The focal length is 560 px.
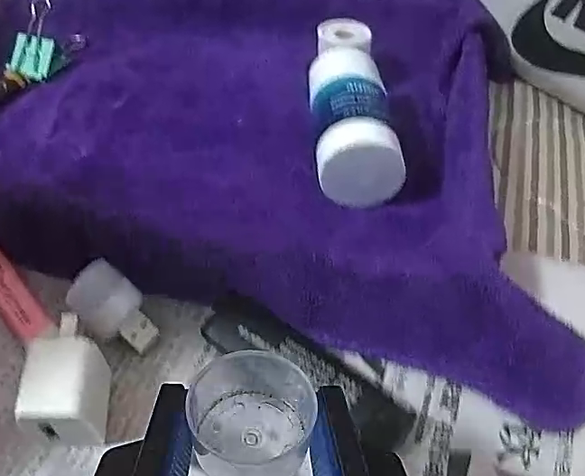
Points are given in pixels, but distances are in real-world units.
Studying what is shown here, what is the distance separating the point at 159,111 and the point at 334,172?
117 millimetres

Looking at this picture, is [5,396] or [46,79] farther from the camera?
[46,79]

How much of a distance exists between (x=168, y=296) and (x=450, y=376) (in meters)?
0.109

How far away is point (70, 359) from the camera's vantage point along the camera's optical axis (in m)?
0.166

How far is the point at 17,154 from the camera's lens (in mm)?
271

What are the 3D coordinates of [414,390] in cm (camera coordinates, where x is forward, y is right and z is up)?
(18.4, 4.3, -5.2)

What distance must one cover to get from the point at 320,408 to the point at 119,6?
326mm

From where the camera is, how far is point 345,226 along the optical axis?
22.9 centimetres

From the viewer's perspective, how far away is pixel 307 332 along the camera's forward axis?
0.195 m

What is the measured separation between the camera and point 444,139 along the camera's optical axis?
0.245m

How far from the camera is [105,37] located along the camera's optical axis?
0.349 m

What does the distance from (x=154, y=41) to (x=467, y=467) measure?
309mm

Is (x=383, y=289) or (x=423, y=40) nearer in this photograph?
(x=383, y=289)

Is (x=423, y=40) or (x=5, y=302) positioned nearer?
(x=5, y=302)

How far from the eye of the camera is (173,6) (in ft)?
1.109

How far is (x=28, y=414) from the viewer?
0.153 m

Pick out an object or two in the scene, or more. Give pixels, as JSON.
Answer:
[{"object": "small clear cup", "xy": [252, 413]}]

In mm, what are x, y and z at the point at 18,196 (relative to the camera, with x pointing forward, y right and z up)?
(199, -107, 17)
